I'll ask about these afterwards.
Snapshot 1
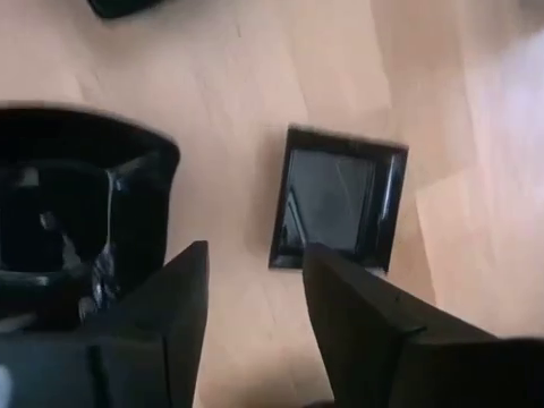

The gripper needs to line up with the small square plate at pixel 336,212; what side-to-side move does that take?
right 4.5 cm
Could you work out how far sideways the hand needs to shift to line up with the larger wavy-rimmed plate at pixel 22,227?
left 8.9 cm
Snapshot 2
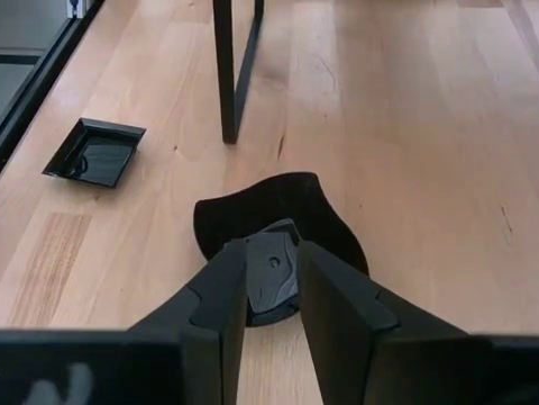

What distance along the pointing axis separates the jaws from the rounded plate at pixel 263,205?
about 12.5 cm
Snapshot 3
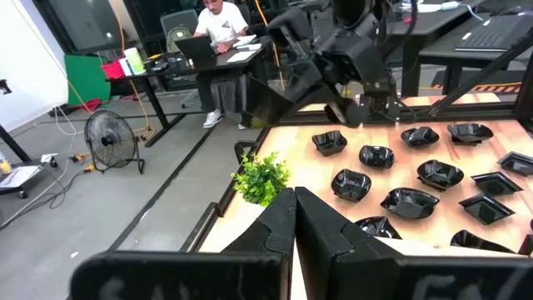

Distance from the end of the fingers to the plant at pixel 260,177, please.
about 44.2 cm
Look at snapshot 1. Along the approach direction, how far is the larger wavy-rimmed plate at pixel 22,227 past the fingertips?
about 3.5 cm
